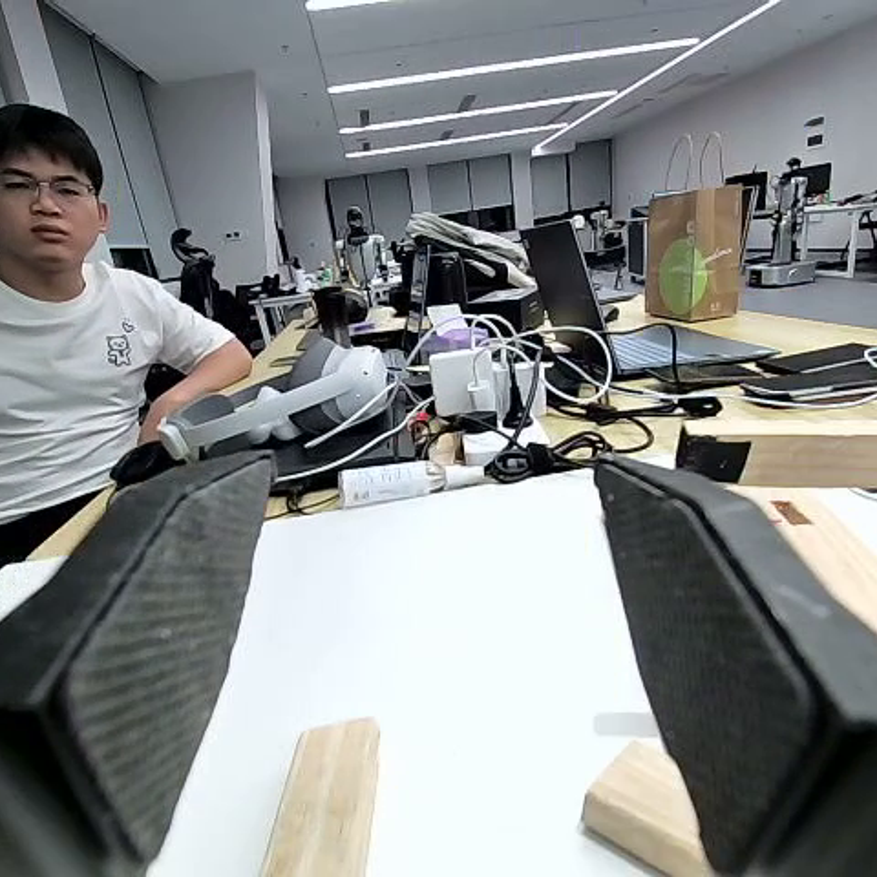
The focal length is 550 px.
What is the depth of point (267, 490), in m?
0.098
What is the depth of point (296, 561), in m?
0.450
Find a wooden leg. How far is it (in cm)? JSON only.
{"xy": [318, 839], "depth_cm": 20.8}
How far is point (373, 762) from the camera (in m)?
0.244
